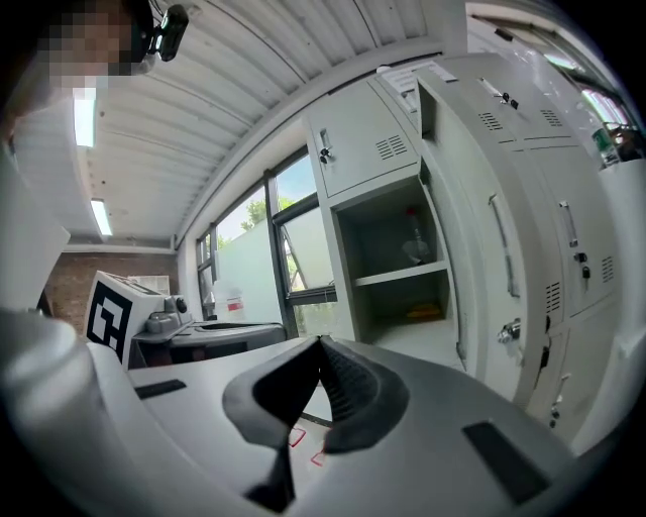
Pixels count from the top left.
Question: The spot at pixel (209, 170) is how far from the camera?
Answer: About 1.63m

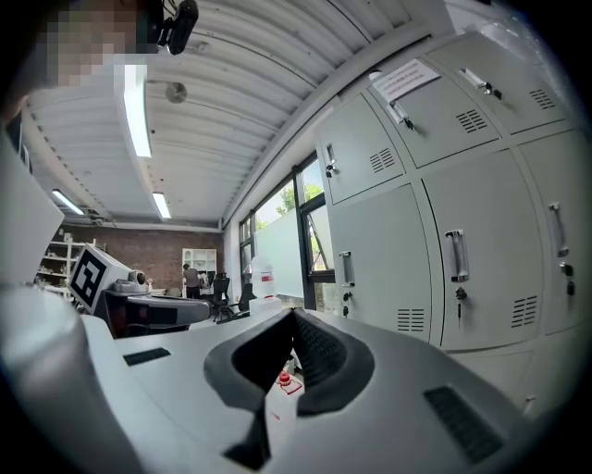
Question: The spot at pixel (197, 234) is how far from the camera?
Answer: About 3.74m

